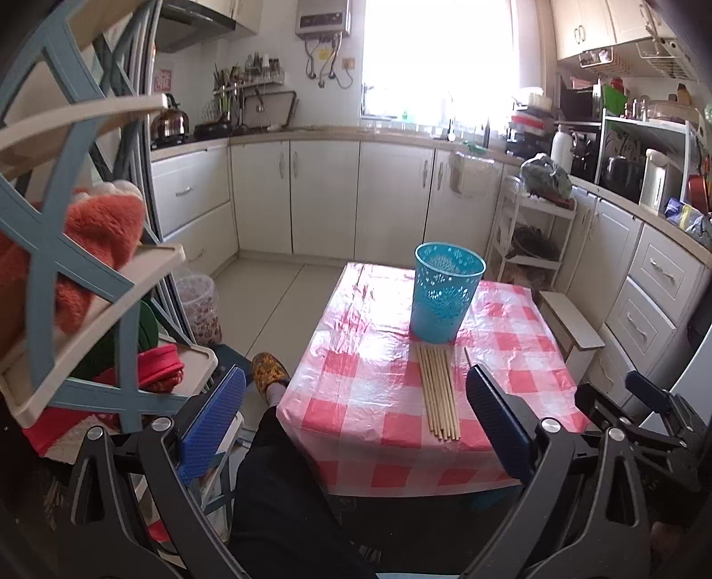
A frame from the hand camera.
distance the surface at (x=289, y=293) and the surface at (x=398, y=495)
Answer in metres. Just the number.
1.167
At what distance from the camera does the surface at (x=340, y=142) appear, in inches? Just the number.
48.9
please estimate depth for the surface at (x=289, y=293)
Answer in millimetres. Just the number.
1401
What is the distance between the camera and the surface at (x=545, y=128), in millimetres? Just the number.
1139
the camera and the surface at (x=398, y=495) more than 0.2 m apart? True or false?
true
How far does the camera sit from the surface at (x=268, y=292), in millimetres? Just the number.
1400
